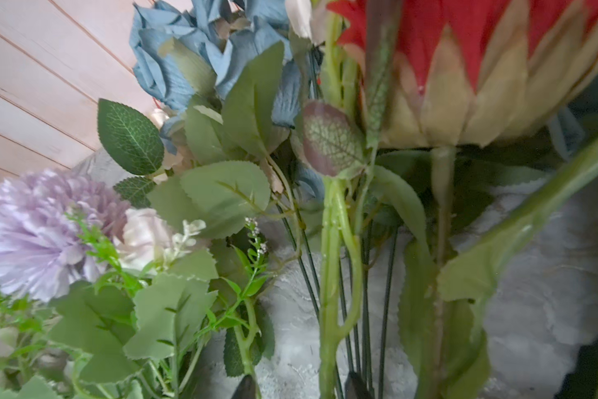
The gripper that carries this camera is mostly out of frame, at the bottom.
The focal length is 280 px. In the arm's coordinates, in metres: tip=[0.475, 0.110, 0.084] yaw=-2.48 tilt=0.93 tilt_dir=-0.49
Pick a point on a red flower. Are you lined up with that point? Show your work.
Red flower: pixel (567, 23)
Where the gripper would land if lowered vertically: (294, 388)
Error right in the image ≈ 0.083 m
Error up in the image ≈ 0.075 m
Image right, in the arm's axes = (cos(yaw), sin(yaw)) = (cos(-2.48), sin(-2.48)) = (-0.789, -0.614)
Image up, in the arm's axes = (-sin(yaw), cos(yaw)) = (0.614, -0.789)
Move = error right × image right + error up × image up = 0.083 × (-0.789, -0.614) + 0.075 × (0.614, -0.789) = (-0.019, -0.110) m
Target = tip + move = (0.475, 0.110) + (-0.019, -0.110) = (0.456, 0.000) m
Length of the move = √((-0.019)² + (-0.110)²) = 0.112 m
Lined up (within 0.02 m)? 0.112 ≥ 0.02, so no
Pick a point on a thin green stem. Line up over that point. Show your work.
Thin green stem: pixel (390, 263)
Where the gripper would land if lowered vertically: (294, 388)
Error right in the image ≈ 0.026 m
Error up in the image ≈ 0.052 m
Image right, in the arm's axes = (cos(yaw), sin(yaw)) = (cos(-2.48), sin(-2.48)) = (-0.789, -0.614)
Image up, in the arm's axes = (-sin(yaw), cos(yaw)) = (0.614, -0.789)
Move = error right × image right + error up × image up = 0.026 × (-0.789, -0.614) + 0.052 × (0.614, -0.789) = (0.011, -0.057) m
Target = tip + move = (0.475, 0.110) + (0.011, -0.057) = (0.486, 0.053) m
Length of the move = √(0.011² + (-0.057)²) = 0.058 m
Lined up before the move (within 0.02 m)? 0.058 ≥ 0.02, so no
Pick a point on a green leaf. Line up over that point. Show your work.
Green leaf: pixel (128, 132)
Where the gripper would land if lowered vertically: (294, 388)
Error right in the image ≈ -0.123 m
Error up in the image ≈ 0.139 m
Image right, in the arm's axes = (cos(yaw), sin(yaw)) = (cos(-2.48), sin(-2.48)) = (-0.789, -0.614)
Image up, in the arm's axes = (-sin(yaw), cos(yaw)) = (0.614, -0.789)
Move = error right × image right + error up × image up = -0.123 × (-0.789, -0.614) + 0.139 × (0.614, -0.789) = (0.182, -0.034) m
Target = tip + move = (0.475, 0.110) + (0.182, -0.034) = (0.657, 0.076) m
Length of the move = √(0.182² + (-0.034)²) = 0.185 m
Lined up before the move (within 0.02 m)? 0.185 ≥ 0.02, so no
